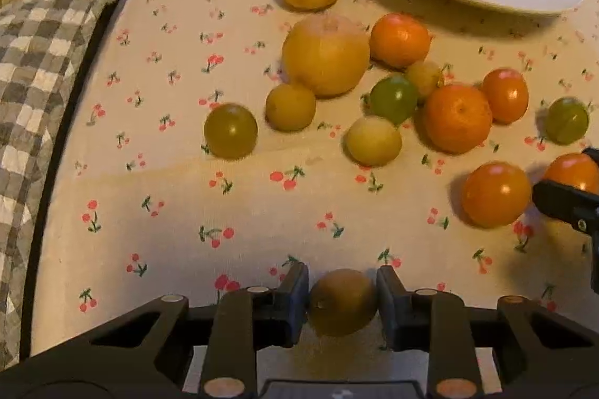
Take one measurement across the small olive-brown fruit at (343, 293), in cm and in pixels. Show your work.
Physical span: about 2.5 cm
Edges: (343, 268), (343, 336)
Apparent span = 336 - 268 = 68 px
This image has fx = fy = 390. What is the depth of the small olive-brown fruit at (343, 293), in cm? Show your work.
Distance = focal length * physical span / apparent span = 390 * 2.5 / 68 = 14.3 cm
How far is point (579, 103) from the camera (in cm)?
21.2
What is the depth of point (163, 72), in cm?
24.5
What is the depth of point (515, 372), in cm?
7.0
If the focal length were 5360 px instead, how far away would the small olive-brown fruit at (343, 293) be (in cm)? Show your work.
Distance = focal length * physical span / apparent span = 5360 * 2.5 / 68 = 197.1 cm
